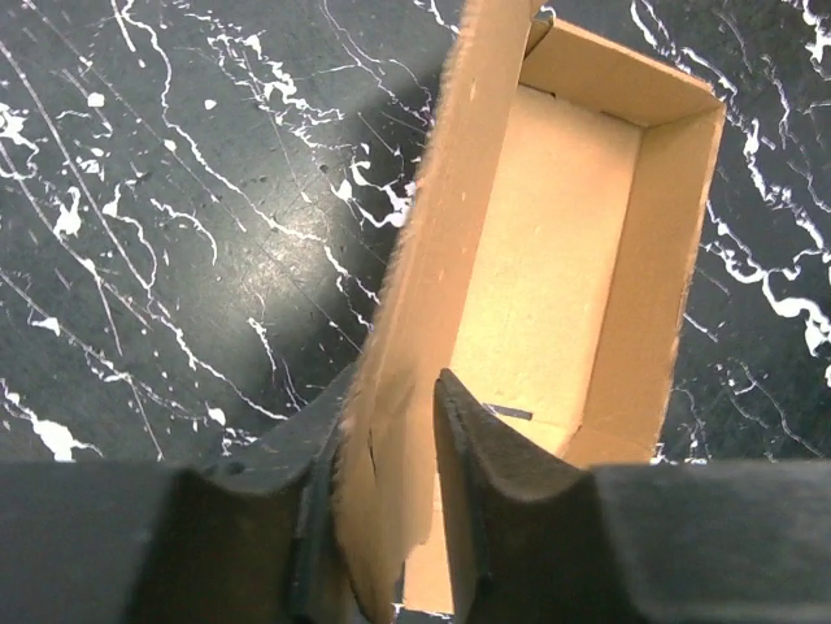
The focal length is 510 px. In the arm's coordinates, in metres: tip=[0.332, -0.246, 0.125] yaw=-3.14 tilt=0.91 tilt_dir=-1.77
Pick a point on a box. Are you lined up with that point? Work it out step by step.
Box: pixel (549, 246)
Where the gripper would land, going straight down: (349, 356)
Offset right in the image ≈ 0.109 m
Offset up in the image ≈ 0.059 m
Image right, in the arm's axes = (cos(yaw), sin(yaw)) = (cos(-3.14), sin(-3.14)) = (-1.000, -0.002)
Image up, in the arm's axes = (-sin(yaw), cos(yaw)) = (0.002, -1.000)
Move = offset right * image right + offset up * image up = 0.109 * (-1.000, -0.002) + 0.059 * (0.002, -1.000) = (-0.109, -0.059) m
New position = tip + move = (0.332, -0.246) + (-0.109, -0.059) = (0.223, -0.305) m
Length of the move = sqrt((-0.109)^2 + (-0.059)^2) = 0.124 m
Lined up (within 0.02 m)? 0.124 >= 0.02, so no
